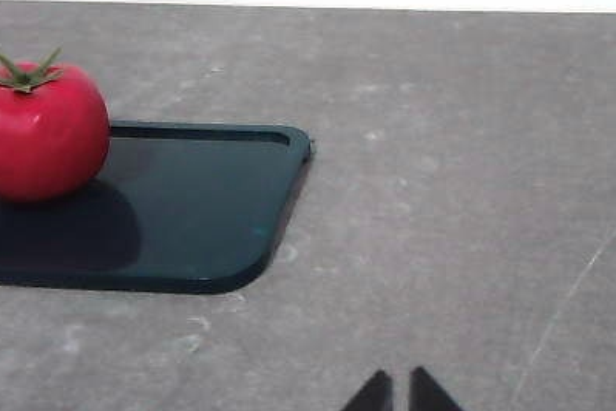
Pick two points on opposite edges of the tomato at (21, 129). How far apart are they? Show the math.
Actual size ≈ 7.3 cm
Edges: (18, 64), (25, 201)
Size in the image = √((25 − 18)² + (201 − 64)²) = 137 px
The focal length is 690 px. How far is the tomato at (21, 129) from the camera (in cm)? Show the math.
Depth = focal length × actual size ÷ size in the image = 690 × 7.3 ÷ 137 = 36.8 cm
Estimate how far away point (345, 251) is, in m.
0.354
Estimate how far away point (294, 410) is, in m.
0.268
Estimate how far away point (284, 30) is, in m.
0.638
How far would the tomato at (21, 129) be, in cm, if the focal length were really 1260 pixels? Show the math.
Depth = focal length × actual size ÷ size in the image = 1260 × 7.3 ÷ 137 = 67.1 cm
